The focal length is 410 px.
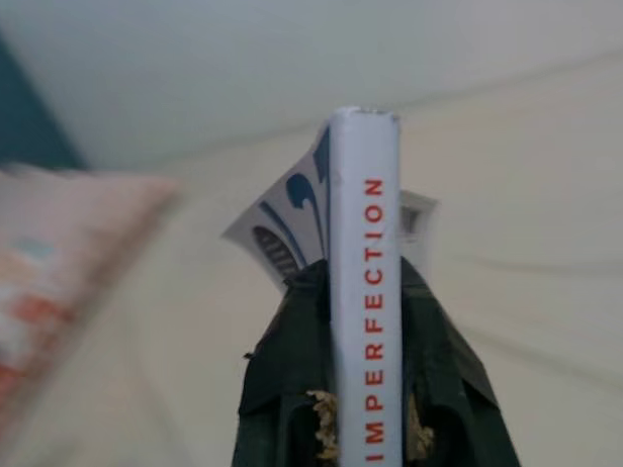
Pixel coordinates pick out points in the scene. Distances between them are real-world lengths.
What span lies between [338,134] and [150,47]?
0.925 metres

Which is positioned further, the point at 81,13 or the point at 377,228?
the point at 81,13

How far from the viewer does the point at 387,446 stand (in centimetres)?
7.1

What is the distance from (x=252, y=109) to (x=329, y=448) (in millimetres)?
882

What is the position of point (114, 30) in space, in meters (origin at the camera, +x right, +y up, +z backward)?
(-0.408, 0.420, -0.848)

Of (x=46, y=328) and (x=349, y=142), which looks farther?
(x=46, y=328)

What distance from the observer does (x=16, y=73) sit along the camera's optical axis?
889mm

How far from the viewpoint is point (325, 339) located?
0.073 metres

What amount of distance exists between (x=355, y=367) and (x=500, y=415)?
0.023 metres

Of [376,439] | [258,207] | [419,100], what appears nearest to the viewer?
[376,439]

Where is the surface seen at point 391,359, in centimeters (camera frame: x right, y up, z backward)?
(1.4, -2.2, -7.2)

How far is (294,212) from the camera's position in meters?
0.125

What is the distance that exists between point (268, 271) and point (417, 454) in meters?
0.111

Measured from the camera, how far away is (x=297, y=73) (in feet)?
2.717

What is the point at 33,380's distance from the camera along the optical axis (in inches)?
18.44

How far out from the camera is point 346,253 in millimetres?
73

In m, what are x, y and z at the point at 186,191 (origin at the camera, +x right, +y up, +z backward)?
(-0.245, 0.083, -0.810)

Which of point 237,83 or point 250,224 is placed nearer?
point 250,224

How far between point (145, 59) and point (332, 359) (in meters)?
0.955

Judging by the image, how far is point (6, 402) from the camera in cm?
43.3

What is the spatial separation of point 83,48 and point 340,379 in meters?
1.035

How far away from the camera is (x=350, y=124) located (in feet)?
0.244

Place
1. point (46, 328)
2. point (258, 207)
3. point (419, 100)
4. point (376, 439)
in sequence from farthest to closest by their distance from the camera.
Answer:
point (419, 100) > point (46, 328) > point (258, 207) > point (376, 439)
